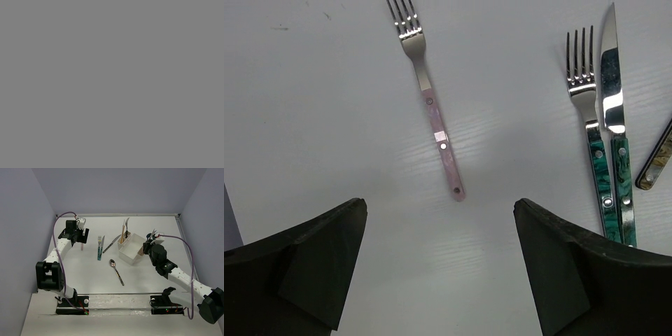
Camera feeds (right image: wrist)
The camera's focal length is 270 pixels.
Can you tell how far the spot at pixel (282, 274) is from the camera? Approximately 7.8 cm.
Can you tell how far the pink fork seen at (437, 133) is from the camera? Approximately 27.7 cm.
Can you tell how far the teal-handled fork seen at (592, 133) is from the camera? Approximately 25.0 cm.
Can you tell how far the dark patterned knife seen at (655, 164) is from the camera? Approximately 24.5 cm.
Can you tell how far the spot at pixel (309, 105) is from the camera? Approximately 29.7 cm.
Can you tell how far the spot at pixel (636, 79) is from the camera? Approximately 24.5 cm.
